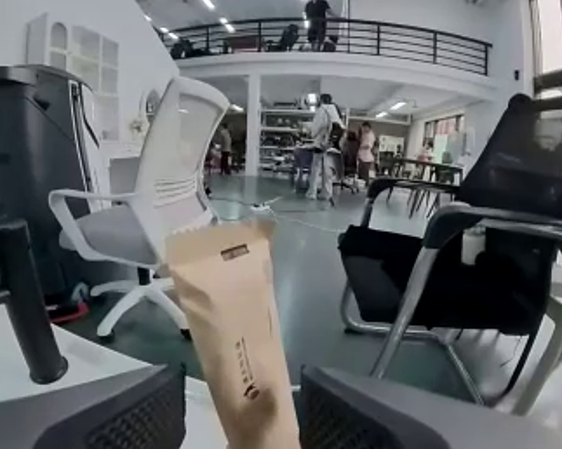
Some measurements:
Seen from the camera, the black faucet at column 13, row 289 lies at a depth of 0.16 m.
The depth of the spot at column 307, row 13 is 4.59 m.
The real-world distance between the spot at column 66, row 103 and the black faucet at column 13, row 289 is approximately 1.04 m.
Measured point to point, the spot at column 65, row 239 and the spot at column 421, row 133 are 7.14 m apart.
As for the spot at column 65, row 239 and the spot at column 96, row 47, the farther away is the spot at column 96, row 47.
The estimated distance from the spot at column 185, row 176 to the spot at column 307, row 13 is 5.59 m.
